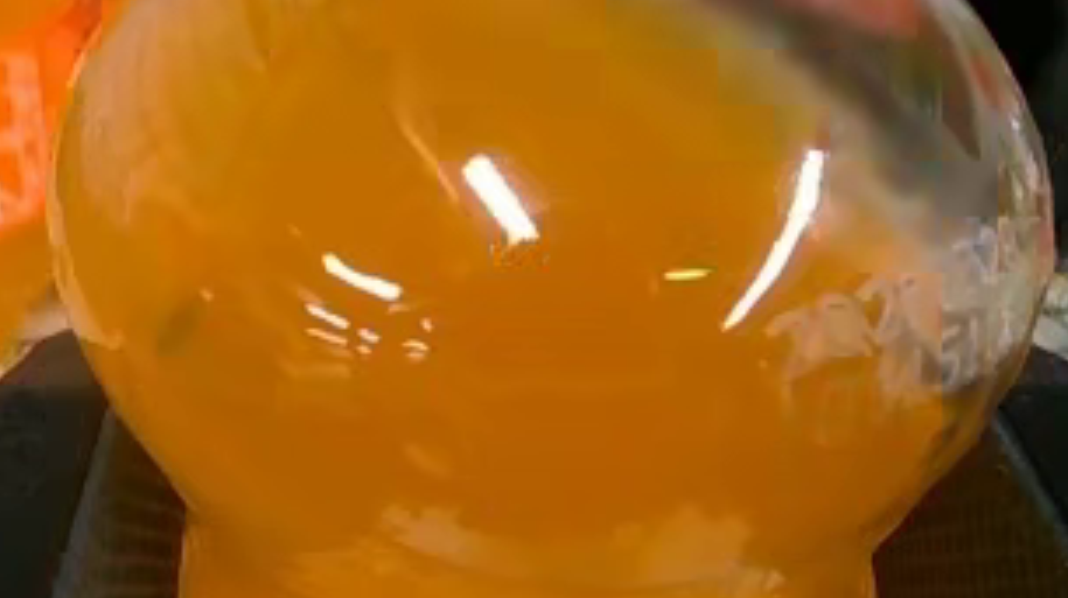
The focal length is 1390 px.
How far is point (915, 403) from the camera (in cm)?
6.9
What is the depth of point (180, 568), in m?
0.087
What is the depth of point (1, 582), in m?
0.066
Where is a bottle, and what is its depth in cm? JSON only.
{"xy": [548, 208], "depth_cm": 6.5}
